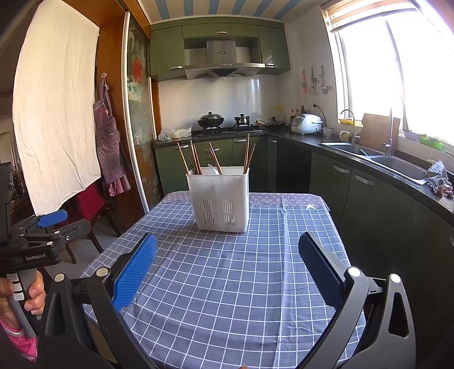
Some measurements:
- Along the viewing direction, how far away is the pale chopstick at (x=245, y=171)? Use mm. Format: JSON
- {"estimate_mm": 411}
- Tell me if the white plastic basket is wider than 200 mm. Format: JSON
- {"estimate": false}
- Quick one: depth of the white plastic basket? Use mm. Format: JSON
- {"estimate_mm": 406}
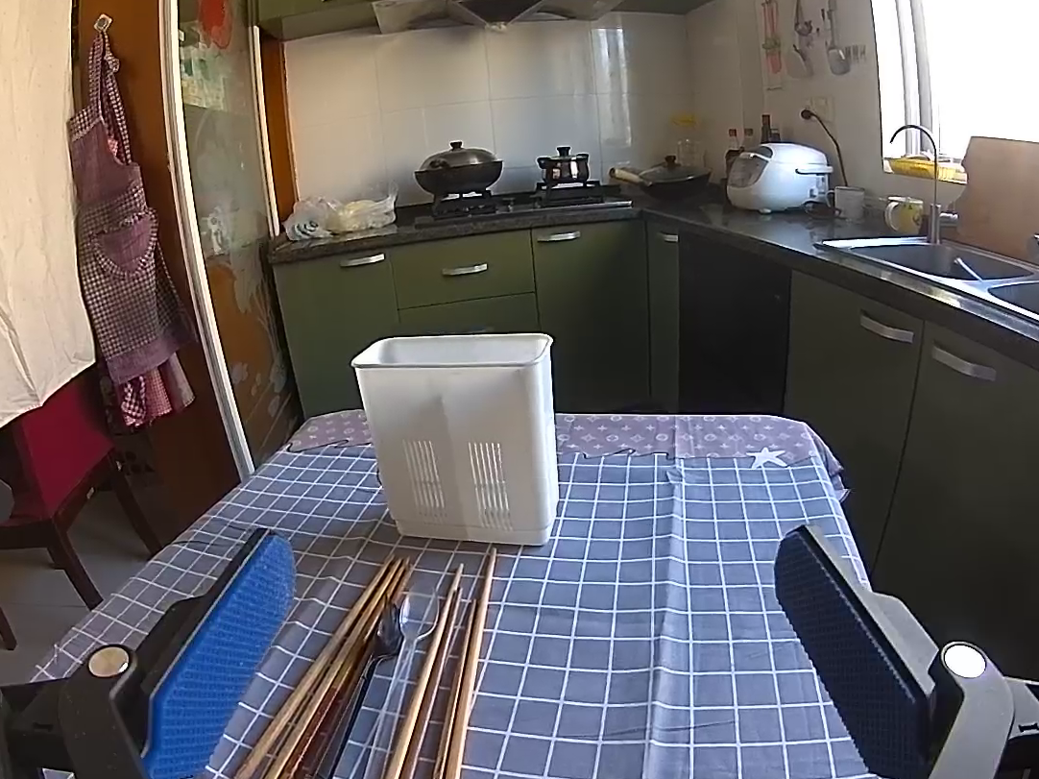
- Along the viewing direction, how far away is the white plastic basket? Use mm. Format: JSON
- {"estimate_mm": 421}
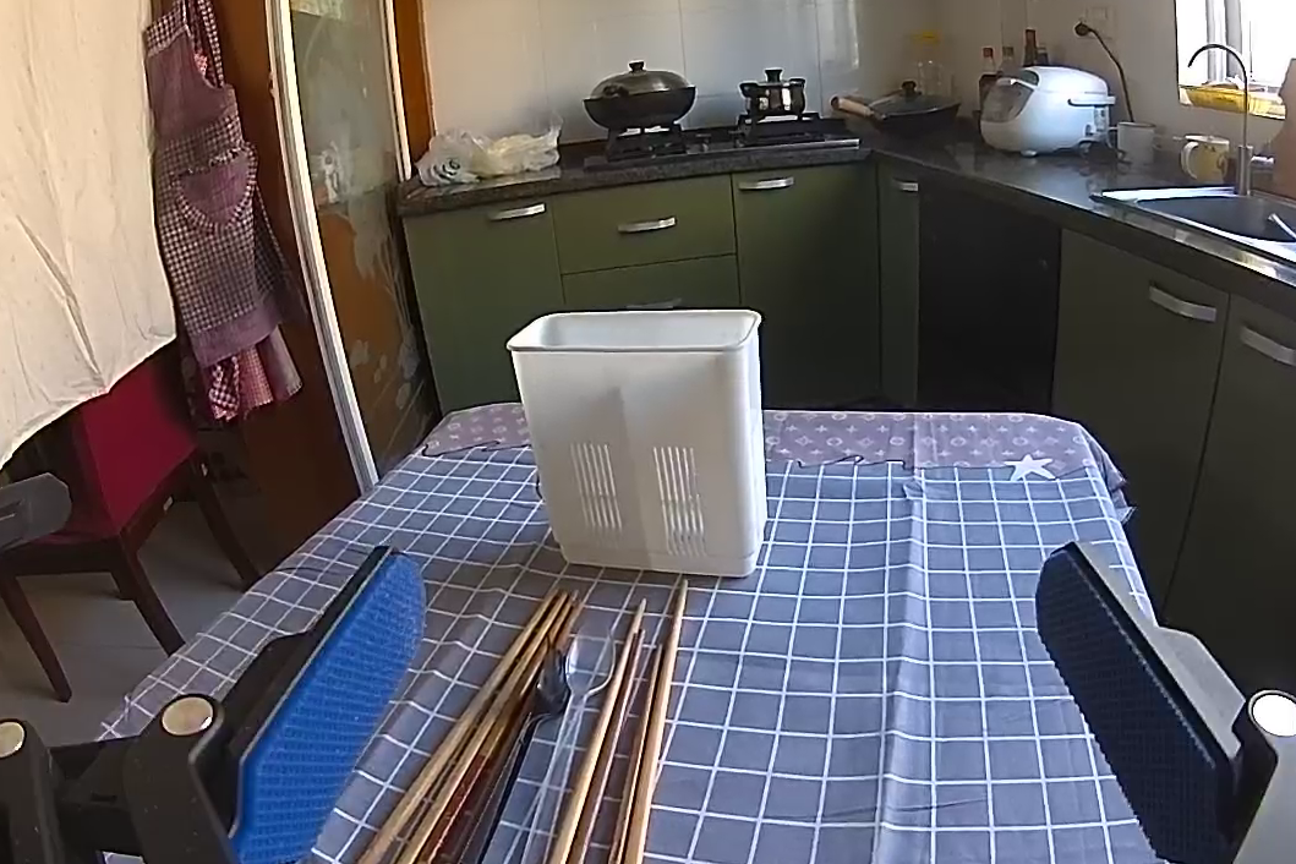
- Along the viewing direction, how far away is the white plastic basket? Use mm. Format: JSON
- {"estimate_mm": 425}
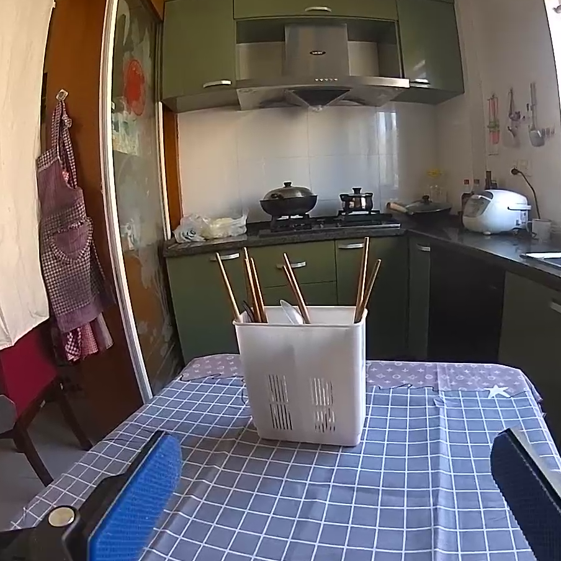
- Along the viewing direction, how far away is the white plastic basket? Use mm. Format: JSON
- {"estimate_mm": 419}
